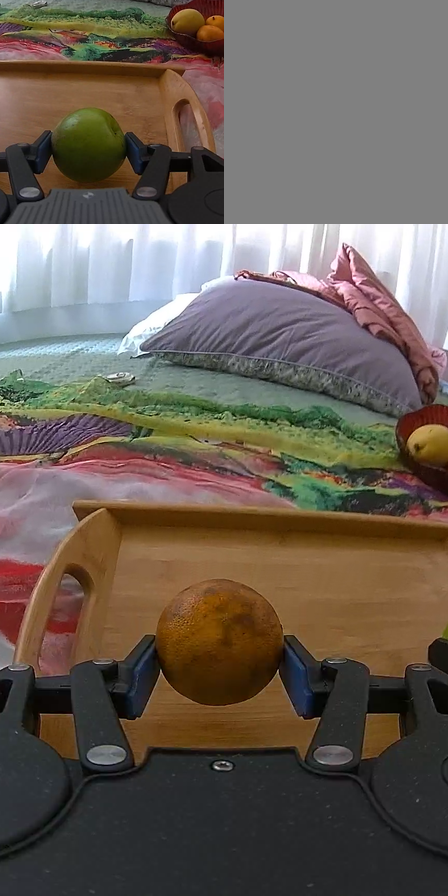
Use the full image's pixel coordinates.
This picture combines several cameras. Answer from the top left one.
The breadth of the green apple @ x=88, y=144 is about 4.6 cm.
